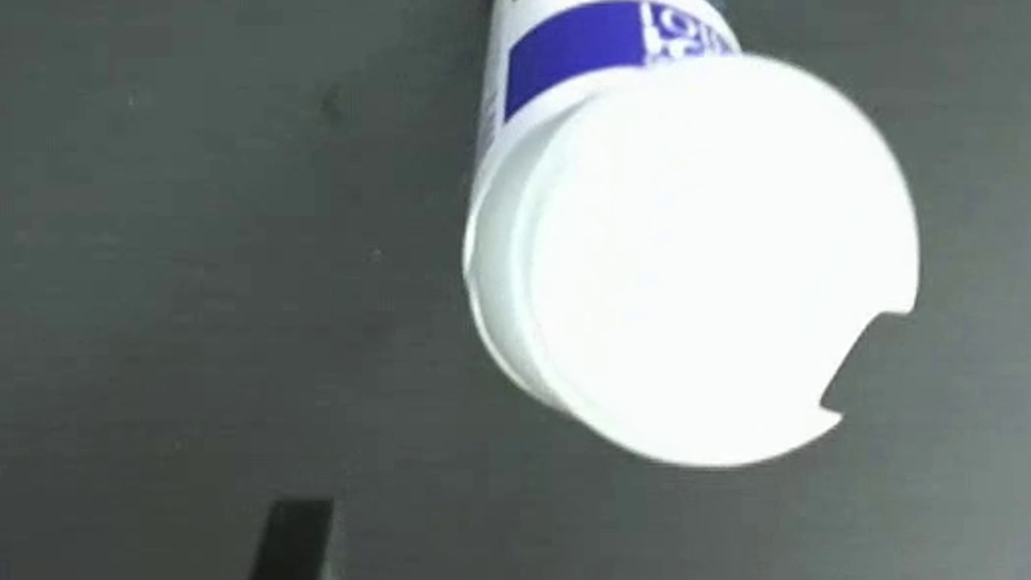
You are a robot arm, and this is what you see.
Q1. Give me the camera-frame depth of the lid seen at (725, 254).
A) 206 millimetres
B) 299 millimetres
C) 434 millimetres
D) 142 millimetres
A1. A) 206 millimetres

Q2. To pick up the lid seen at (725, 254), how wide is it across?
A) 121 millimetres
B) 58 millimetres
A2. B) 58 millimetres

